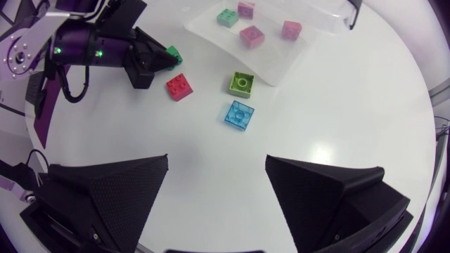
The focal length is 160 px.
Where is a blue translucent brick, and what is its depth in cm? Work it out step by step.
Position in the image: (240, 114)
Edge pixels: (234, 125), (245, 104)
Size in the image = √((245 - 234)² + (125 - 104)²) = 24 px
Real size ≈ 3.2 cm
Distance from the camera = focal length × real size / size in the image = 160 × 3.2 / 24 = 21.3 cm
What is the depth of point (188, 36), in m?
0.289
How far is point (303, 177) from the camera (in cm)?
6.1
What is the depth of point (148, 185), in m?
0.074
